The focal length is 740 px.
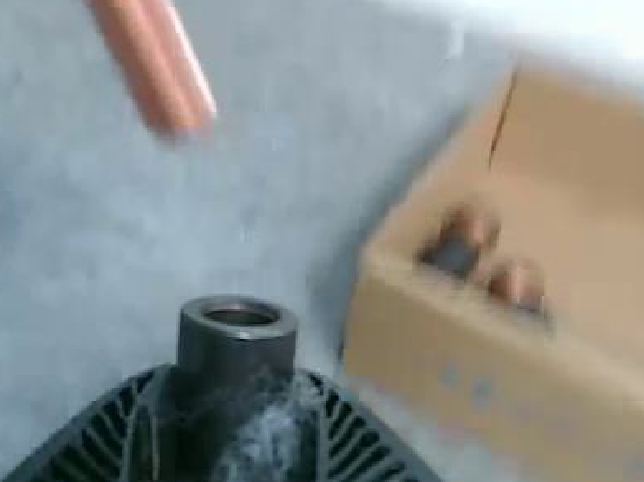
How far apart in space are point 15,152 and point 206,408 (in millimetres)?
252

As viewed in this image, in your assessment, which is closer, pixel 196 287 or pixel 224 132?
pixel 196 287

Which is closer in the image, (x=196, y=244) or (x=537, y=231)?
(x=196, y=244)

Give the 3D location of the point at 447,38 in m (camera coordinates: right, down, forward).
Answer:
(0.073, -0.119, 0.445)

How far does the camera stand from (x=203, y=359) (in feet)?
0.356

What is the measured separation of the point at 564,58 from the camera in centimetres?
44.0

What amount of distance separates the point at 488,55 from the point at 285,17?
0.395 feet

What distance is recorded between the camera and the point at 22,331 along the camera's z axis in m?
0.249

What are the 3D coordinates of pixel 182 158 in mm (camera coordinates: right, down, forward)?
(-63, -37, 332)

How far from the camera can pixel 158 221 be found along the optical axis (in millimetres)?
299

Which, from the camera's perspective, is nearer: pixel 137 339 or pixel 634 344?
pixel 137 339

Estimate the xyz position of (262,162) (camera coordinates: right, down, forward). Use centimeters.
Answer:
(-2.7, -3.6, 33.6)

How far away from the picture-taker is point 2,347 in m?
0.243

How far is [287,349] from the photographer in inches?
4.42

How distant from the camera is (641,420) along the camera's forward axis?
0.198 metres

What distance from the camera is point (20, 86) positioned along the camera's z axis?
36.1 cm

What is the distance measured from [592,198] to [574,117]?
0.039 m

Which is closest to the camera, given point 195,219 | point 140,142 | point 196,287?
point 196,287

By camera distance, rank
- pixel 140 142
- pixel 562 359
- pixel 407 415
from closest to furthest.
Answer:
pixel 562 359, pixel 407 415, pixel 140 142

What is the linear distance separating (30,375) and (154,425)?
0.477 feet

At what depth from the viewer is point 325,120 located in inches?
14.42

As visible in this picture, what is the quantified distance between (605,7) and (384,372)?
29.1cm

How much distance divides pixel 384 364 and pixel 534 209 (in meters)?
0.126
